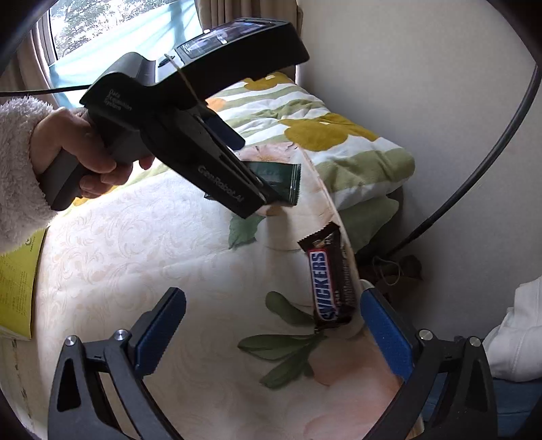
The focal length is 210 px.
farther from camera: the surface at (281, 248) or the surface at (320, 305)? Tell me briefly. I'd go with the surface at (281, 248).
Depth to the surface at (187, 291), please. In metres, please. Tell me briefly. Its depth is about 0.152 m.
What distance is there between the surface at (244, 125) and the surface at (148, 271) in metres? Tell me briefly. Just about 0.543 m.
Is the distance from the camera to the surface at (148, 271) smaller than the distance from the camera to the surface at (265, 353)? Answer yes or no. no
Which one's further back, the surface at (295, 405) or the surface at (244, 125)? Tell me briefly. The more distant is the surface at (244, 125).
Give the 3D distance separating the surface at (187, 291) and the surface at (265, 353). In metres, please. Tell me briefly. Close to 0.077 m.
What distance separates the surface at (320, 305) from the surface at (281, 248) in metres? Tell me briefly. 0.059 m
